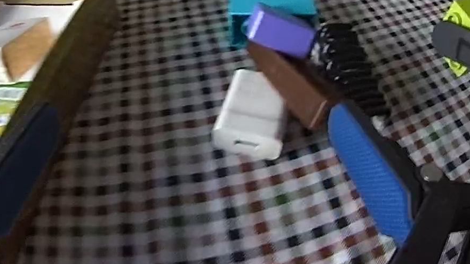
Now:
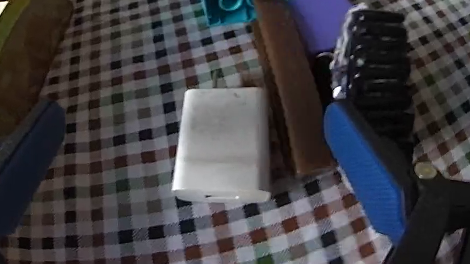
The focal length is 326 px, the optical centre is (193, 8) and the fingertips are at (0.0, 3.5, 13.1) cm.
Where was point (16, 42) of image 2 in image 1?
[85, 32]
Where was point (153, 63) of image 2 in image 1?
[192, 61]
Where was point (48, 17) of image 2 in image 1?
[106, 20]
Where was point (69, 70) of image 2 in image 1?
[120, 62]
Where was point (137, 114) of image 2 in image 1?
[180, 94]
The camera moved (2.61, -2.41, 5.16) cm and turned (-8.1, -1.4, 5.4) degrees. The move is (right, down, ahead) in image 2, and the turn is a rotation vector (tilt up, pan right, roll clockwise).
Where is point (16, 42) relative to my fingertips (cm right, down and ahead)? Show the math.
Same point in image 1: (85, 32)
Lens distortion: too large to triangulate
Depth by eye ≈ 14.3 cm
Right of the camera ≈ -8.7 cm
Down from the camera ≈ 1.7 cm
Offset = (right, down, depth) − fingertips = (-8.7, 1.7, 14.3) − (0.0, 3.5, 13.1) = (-8.7, -1.8, 1.2) cm
Between the fingers? no
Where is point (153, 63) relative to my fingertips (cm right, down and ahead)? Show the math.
Same point in image 1: (192, 61)
Lens distortion: small
With the camera's turn undone = (192, 61) rotated by (8.1, 1.4, -5.4) degrees = (203, 14)
Disparity in x = 203 − 153 = 50 px
Pixels from centre = 203 − 193 = 10 px
Depth = (focal length × move right − pixels from centre × move ahead) ÷ disparity = (326 × 2.61 − 10 × 5.16) ÷ 50 = (850.86 − 51.6) ÷ 50 = 799.26 ÷ 50 = 16.0 cm
Right of the camera = (x − centre x) × depth ÷ focal length = (153 − 193) × 16.0 ÷ 326 = -2.0 cm
Down from the camera = (y − centre y) × depth ÷ focal length = (63 − 8) × 16.0 ÷ 326 = 2.7 cm
Offset = (right, down, depth) − fingertips = (-2.0, 2.7, 16.0) − (0.0, 3.5, 13.1) = (-2.0, -0.8, 2.9) cm
Between the fingers? no
